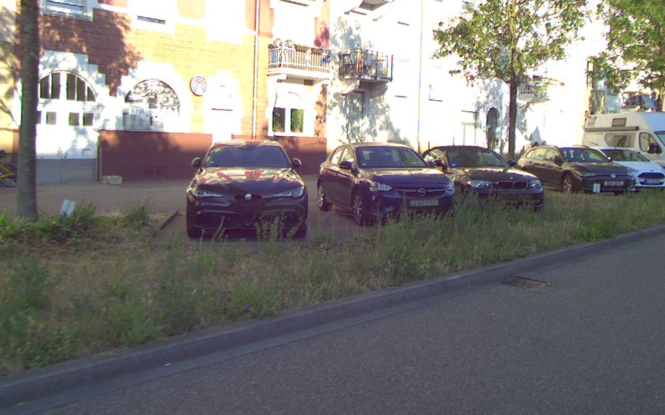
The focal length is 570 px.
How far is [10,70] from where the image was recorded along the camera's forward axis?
577 inches

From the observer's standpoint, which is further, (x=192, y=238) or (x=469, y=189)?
(x=469, y=189)

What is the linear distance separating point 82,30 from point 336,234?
1203cm

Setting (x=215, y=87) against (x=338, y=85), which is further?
(x=338, y=85)

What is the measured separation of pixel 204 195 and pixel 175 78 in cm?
1143

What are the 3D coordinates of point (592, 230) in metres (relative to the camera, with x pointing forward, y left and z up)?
(9.62, -4.13, -0.32)

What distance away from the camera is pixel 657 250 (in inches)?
363

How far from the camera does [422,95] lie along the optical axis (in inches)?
1077

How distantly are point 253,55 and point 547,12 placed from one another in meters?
9.86

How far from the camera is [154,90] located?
17919 mm

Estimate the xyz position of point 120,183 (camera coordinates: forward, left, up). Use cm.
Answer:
(1626, 621, 68)

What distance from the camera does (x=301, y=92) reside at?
22.0 m

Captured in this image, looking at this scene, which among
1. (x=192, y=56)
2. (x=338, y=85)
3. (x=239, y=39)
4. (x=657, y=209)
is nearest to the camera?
(x=657, y=209)

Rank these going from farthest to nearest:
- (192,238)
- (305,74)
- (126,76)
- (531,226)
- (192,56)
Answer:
(305,74), (192,56), (126,76), (531,226), (192,238)

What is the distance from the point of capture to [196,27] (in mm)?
18492

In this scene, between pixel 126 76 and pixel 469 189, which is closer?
pixel 469 189

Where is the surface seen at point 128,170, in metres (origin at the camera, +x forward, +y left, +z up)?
(17.25, 6.32, 1.09)

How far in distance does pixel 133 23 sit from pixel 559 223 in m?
13.7

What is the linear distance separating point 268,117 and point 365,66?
5.42 metres

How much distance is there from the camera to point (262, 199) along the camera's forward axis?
788 cm

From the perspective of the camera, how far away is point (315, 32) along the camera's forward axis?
22.1m

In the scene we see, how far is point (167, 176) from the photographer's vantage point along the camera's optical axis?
1825 centimetres

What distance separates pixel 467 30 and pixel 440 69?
10.8m
